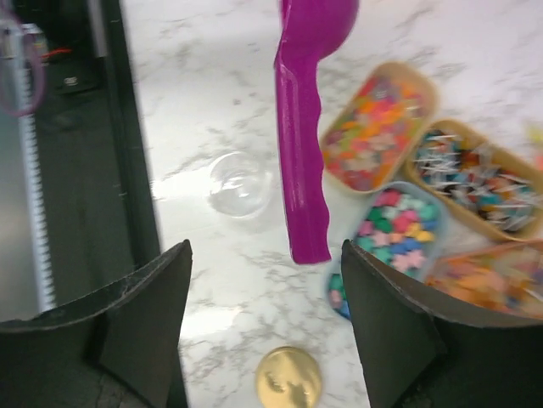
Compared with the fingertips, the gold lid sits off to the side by 1 inch right.
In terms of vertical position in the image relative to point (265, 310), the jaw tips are further up.
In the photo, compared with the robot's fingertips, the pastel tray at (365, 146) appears higher.
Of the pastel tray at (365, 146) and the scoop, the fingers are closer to the scoop.
